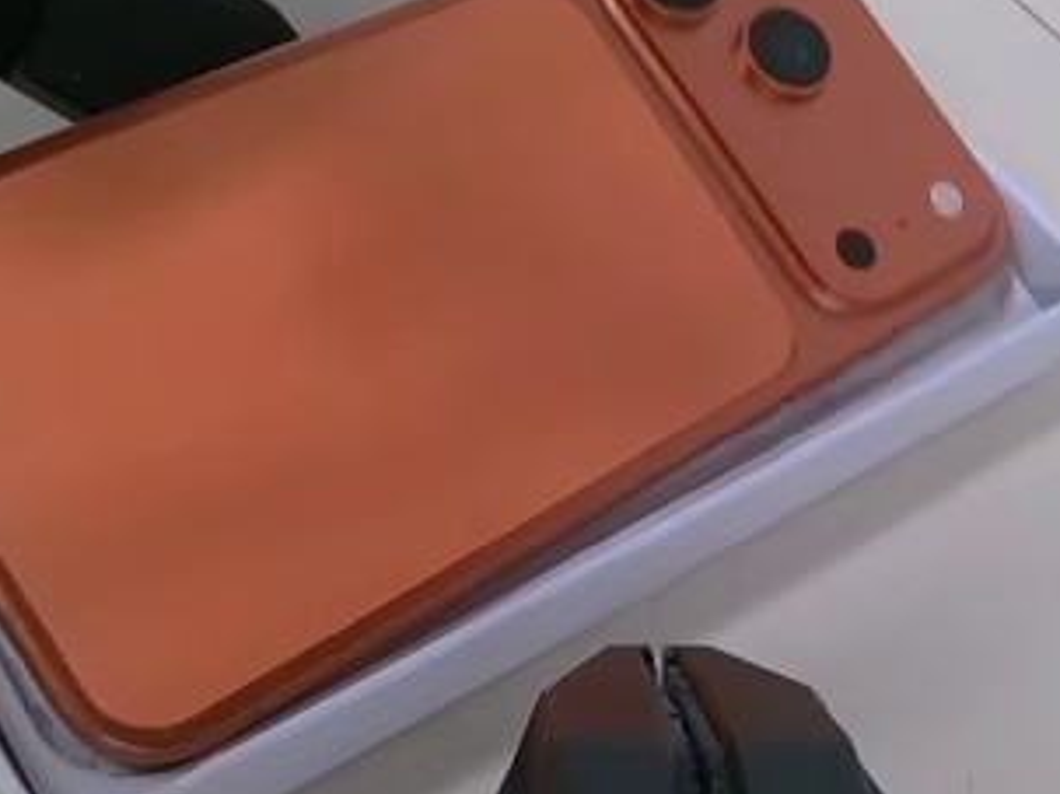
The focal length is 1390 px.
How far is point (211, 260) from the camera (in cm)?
17.1
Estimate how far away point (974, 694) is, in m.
0.196
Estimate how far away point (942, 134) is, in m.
0.208
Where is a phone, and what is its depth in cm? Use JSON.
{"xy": [243, 372], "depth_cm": 16.8}
